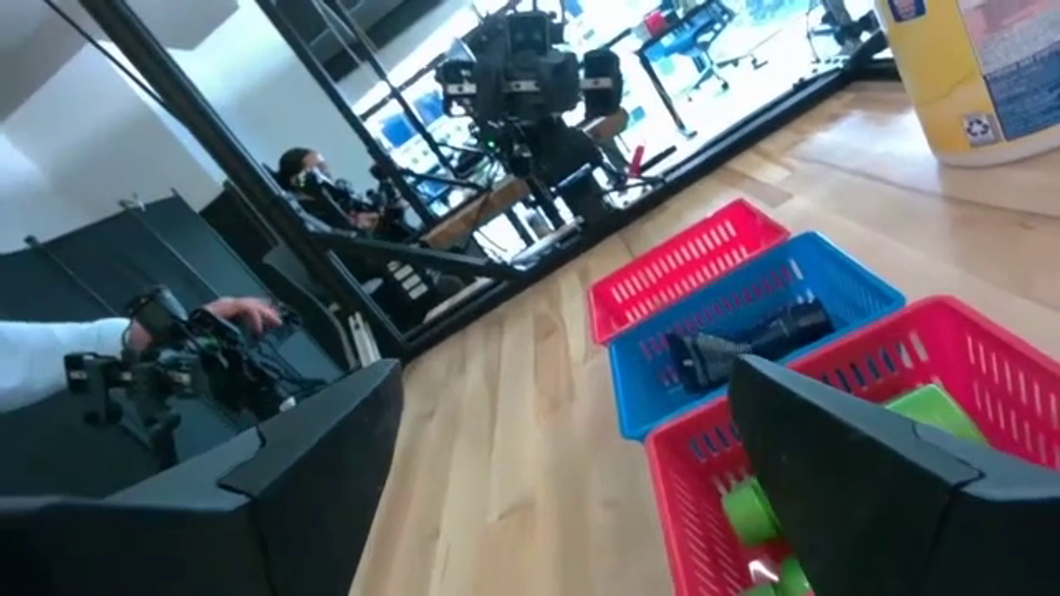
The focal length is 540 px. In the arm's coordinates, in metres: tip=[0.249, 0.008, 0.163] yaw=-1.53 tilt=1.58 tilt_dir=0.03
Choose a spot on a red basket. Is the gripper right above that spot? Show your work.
Red basket: at (936, 345)
Going straight down, the gripper lands: below the picture
Gap right in the picture ≈ 0.113 m
Gap up in the picture ≈ 0.123 m
Picture right, in the arm's axes = (cos(yaw), sin(yaw)) = (cos(-1.53), sin(-1.53)) = (0.041, -0.999)
Picture up, in the arm's axes = (-sin(yaw), cos(yaw)) = (0.999, 0.041)
Move = gap right · picture right + gap up · picture up = 0.113 · (0.041, -0.999) + 0.123 · (0.999, 0.041) = (0.128, -0.108) m
New position = tip + move = (0.249, 0.008) + (0.128, -0.108) = (0.377, -0.100) m
Length of the move = √(0.128² + (-0.108)²) = 0.167 m
Lined up (within 0.02 m)? 0.167 ≥ 0.02, so no
